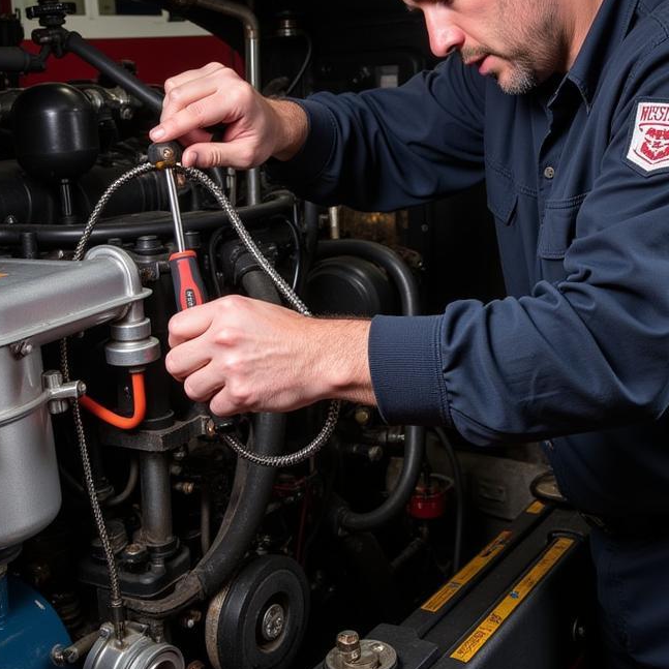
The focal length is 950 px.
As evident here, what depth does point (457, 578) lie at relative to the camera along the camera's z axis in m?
1.44

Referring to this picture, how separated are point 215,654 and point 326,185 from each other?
2.33 feet

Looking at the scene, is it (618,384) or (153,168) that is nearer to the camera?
(618,384)

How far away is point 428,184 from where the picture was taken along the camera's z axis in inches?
63.3

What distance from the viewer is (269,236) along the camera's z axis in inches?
62.0

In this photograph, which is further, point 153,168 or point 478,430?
point 153,168

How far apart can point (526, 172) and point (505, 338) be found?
0.55 meters

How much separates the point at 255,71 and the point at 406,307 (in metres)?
0.51

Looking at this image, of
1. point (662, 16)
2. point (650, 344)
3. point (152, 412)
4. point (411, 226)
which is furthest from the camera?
point (411, 226)

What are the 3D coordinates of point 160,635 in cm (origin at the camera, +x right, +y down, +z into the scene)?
(-22, 39, 128)

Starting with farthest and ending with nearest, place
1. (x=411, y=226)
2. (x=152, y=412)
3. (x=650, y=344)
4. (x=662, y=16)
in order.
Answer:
(x=411, y=226) → (x=152, y=412) → (x=662, y=16) → (x=650, y=344)

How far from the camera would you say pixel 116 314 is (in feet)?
3.73

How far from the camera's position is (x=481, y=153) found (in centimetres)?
158

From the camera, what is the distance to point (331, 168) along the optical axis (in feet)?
4.95

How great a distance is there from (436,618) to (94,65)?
3.07ft

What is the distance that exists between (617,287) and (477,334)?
14 cm

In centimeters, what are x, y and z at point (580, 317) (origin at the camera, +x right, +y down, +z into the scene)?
(22, -1, 85)

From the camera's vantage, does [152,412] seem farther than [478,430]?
Yes

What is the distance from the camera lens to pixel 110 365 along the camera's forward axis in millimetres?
1242

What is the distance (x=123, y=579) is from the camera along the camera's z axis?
1.28 meters

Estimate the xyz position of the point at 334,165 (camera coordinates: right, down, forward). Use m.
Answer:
(0.00, -0.27, 1.51)

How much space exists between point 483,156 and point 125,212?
59cm

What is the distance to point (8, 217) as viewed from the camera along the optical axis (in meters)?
1.32
